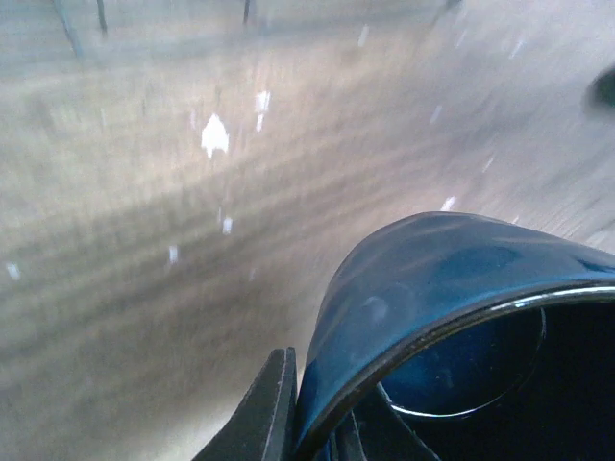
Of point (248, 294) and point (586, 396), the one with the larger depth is point (248, 294).
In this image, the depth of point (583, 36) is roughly 42.1 cm.
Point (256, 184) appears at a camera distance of 22.2 cm.
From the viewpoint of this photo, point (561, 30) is 40.9 cm away.
